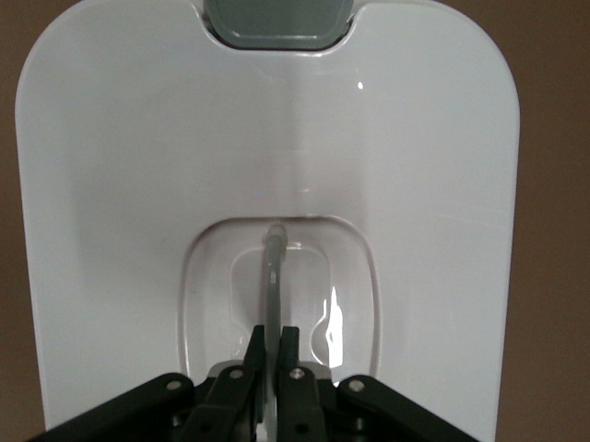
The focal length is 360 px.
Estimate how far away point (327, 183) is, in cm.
18.7
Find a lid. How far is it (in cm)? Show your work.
Pixel: (138, 184)
Opposite edges: (23, 207), (514, 222)
Size in the image = √((514 - 23)² + (222 - 207)²) = 491 px
Physical size ≈ 25.1 cm
Distance = focal length × physical size / size in the image = 360 × 25.1 / 491 = 18.4 cm
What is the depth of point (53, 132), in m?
0.169
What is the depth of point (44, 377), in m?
0.183
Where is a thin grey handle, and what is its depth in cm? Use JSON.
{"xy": [273, 267], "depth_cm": 18.3}
